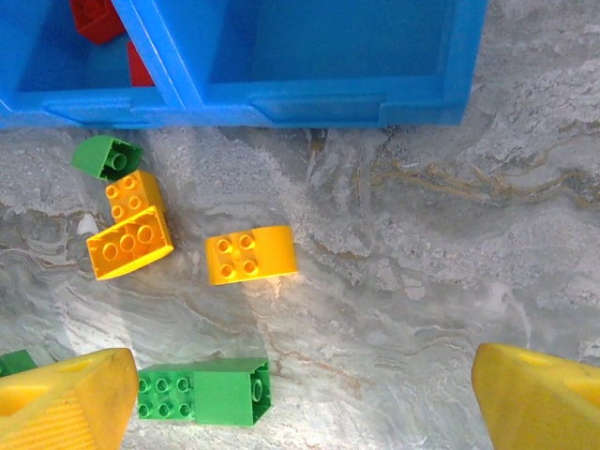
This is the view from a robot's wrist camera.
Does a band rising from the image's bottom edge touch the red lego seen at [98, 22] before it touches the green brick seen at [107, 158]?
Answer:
no
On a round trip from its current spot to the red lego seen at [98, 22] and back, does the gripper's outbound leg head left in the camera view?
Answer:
yes
